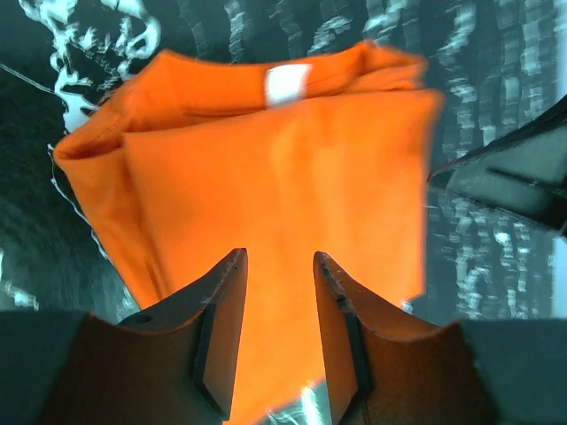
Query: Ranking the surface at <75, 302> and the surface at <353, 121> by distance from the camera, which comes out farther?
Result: the surface at <353, 121>
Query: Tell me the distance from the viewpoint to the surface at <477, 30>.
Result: 355mm
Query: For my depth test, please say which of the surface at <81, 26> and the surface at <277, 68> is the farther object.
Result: the surface at <277, 68>
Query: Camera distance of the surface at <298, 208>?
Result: 213mm
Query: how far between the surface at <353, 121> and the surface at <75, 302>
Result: 196mm
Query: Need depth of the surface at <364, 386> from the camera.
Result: 65mm
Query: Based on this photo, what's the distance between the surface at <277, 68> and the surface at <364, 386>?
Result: 199mm
